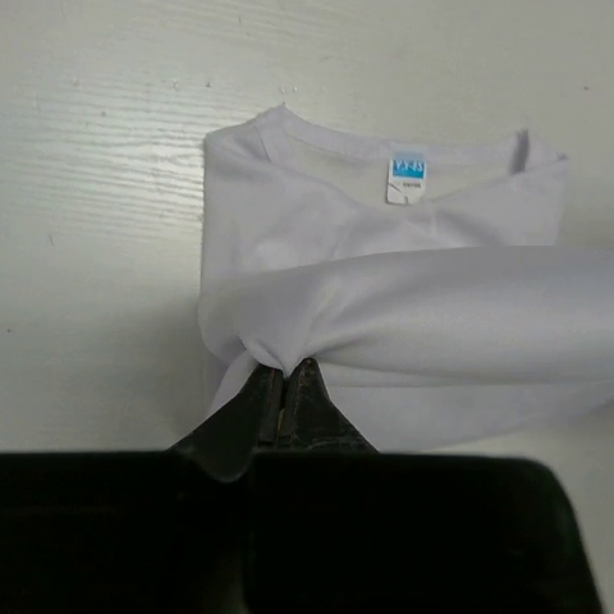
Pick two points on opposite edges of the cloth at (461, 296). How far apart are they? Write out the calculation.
Actual size ≈ 19.8 cm
Endpoints: (446, 445), (477, 147)
Size in pixels = sqrt((477 - 446)^2 + (445 - 147)^2) = 300 px
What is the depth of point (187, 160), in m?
0.277
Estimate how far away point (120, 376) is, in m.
0.281
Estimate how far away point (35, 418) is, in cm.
27.1
